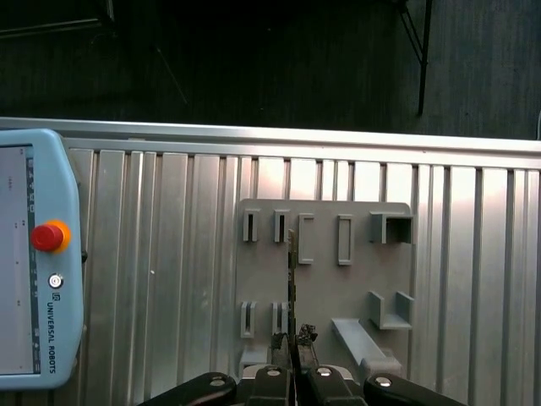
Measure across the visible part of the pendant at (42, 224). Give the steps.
Real size ≈ 28.9 cm
Endpoints: (42, 129), (42, 388)
Apparent size = 388 − 129 = 259 px
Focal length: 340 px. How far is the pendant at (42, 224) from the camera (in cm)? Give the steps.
Distance from the camera = focal length × real size ÷ apparent size = 340 × 28.9 ÷ 259 = 37.9 cm
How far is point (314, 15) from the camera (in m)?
1.24
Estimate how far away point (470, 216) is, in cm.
41.0
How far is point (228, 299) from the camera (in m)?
0.41
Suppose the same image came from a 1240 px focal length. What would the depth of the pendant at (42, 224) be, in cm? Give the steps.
Distance from the camera = focal length × real size ÷ apparent size = 1240 × 28.9 ÷ 259 = 138.4 cm
